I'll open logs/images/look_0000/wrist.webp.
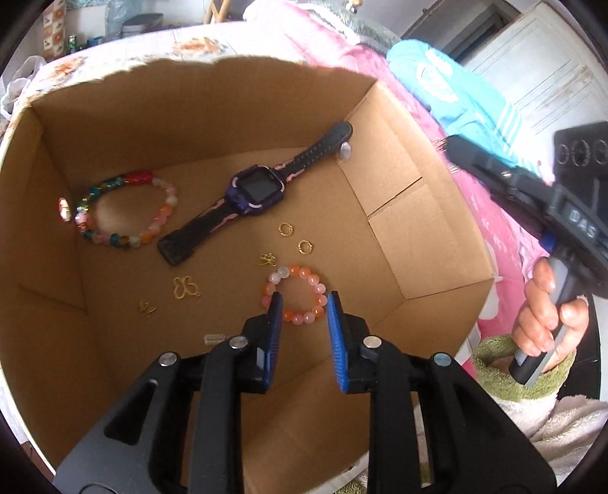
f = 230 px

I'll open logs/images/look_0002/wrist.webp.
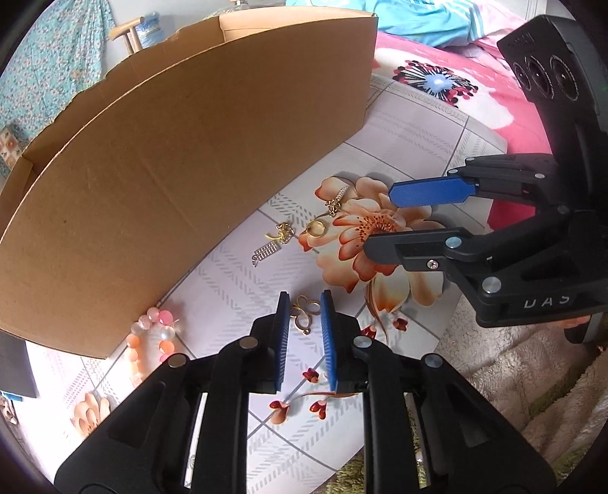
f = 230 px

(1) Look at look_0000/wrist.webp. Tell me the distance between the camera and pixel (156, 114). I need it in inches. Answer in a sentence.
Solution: I'd say 4.7 inches.
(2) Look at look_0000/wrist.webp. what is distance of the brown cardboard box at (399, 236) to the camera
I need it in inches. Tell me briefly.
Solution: Estimated at 8.9 inches.
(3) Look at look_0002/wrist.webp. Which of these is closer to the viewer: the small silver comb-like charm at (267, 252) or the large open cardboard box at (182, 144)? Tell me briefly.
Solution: Looks like the large open cardboard box.
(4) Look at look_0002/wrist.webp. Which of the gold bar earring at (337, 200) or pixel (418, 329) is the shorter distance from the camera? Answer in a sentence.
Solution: Pixel (418, 329) is closer to the camera.
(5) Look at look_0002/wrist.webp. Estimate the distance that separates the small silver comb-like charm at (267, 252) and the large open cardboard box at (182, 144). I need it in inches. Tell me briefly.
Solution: About 3.3 inches.
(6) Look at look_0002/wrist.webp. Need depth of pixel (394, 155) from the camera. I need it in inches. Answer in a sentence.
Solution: It's 7.1 inches away.
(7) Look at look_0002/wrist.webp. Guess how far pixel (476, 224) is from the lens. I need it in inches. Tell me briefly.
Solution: 5.8 inches from the camera.
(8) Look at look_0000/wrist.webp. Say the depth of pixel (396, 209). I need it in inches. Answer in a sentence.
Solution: That's 8.6 inches.
